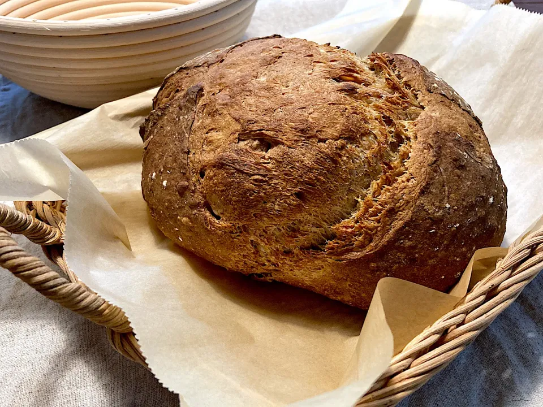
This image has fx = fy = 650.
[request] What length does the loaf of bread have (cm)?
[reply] 23.5 centimeters.
